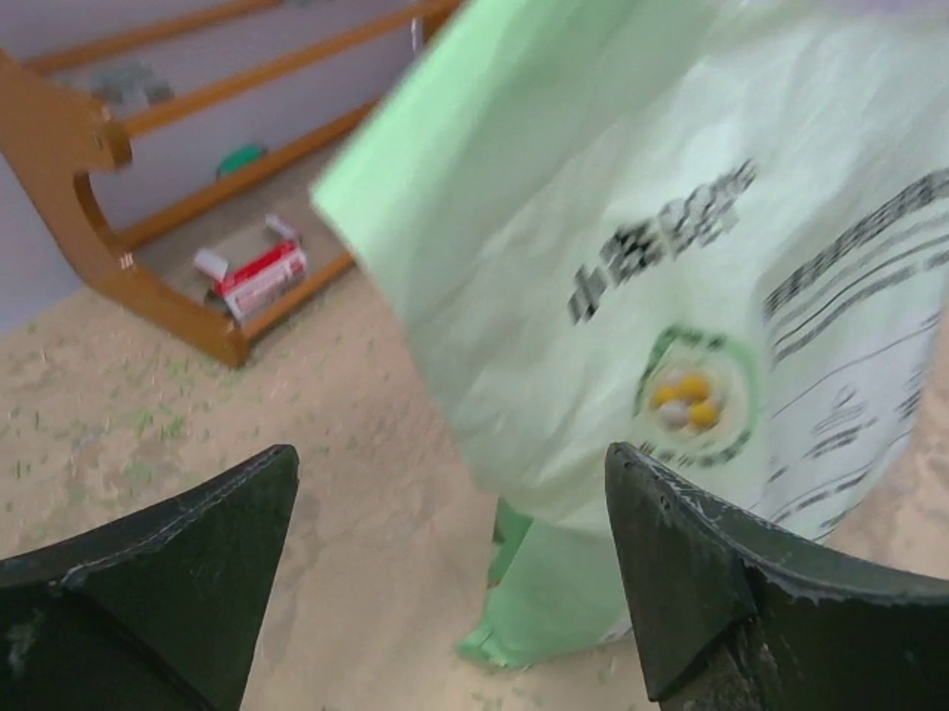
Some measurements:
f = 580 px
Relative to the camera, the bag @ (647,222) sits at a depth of 15 cm.
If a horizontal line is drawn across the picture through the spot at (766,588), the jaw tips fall above it.
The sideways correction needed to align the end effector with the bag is 5 cm to the right.
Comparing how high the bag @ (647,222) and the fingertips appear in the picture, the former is higher.
